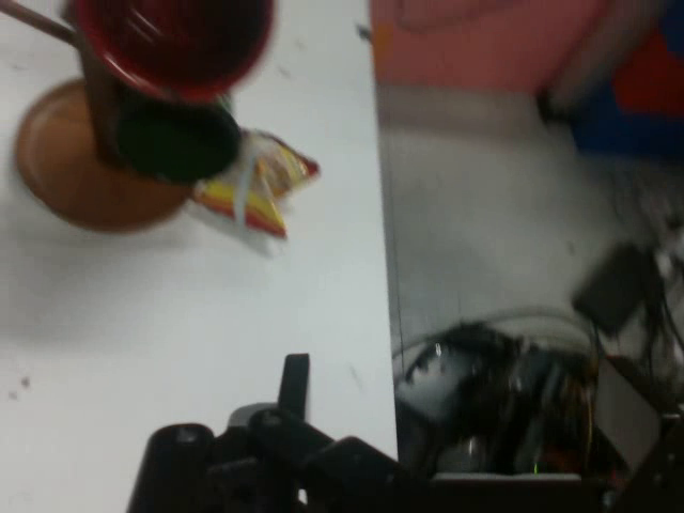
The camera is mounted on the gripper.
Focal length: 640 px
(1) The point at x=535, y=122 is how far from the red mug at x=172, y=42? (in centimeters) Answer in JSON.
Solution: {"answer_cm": 119.9}
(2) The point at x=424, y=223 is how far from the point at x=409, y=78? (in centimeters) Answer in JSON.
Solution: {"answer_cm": 35.5}
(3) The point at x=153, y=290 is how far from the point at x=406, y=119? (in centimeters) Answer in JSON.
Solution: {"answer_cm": 96.9}
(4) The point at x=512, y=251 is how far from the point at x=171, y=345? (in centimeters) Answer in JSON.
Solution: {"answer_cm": 92.9}
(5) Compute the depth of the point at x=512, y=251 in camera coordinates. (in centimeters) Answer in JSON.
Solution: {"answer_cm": 129.3}
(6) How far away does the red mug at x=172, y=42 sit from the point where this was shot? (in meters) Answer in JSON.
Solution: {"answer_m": 0.408}
